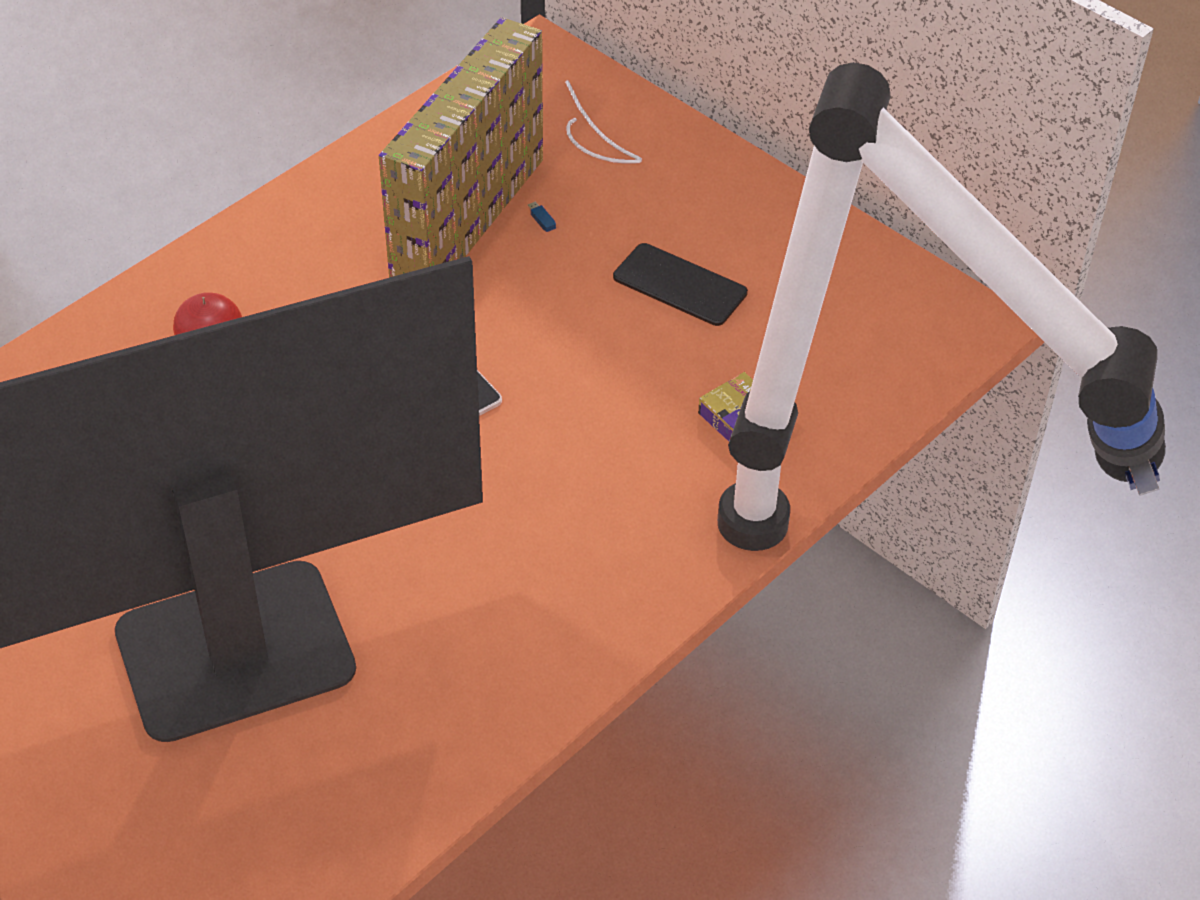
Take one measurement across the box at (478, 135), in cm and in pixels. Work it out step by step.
Physical size ≈ 30.9 cm
Endpoints: (387, 248), (541, 58)
Size in pixels = √((541 - 387)² + (248 - 58)²) = 245 px
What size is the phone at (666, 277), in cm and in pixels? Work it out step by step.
Physical size ≈ 15.3 cm
Endpoints: (625, 259), (736, 308)
Size in pixels = √((736 - 625)² + (308 - 259)²) = 121 px
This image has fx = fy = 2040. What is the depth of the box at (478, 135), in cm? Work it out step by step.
Distance = focal length × physical size / size in pixels = 2040 × 30.9 / 245 = 257.3 cm
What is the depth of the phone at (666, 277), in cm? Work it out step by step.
Distance = focal length × physical size / size in pixels = 2040 × 15.3 / 121 = 258.0 cm
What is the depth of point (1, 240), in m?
3.406
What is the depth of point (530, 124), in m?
2.532
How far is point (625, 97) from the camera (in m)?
2.699
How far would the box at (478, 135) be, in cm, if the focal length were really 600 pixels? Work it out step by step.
Distance = focal length × physical size / size in pixels = 600 × 30.9 / 245 = 75.7 cm
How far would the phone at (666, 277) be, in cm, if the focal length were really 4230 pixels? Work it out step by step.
Distance = focal length × physical size / size in pixels = 4230 × 15.3 / 121 = 534.9 cm
